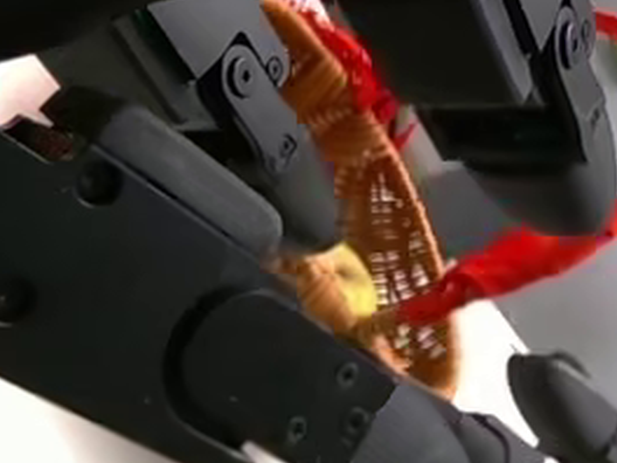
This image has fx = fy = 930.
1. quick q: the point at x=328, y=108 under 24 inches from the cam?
Yes
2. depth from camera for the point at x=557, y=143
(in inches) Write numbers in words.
Six inches
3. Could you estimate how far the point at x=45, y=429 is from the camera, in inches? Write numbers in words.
Twelve inches
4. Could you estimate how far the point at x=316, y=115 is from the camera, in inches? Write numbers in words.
Sixteen inches
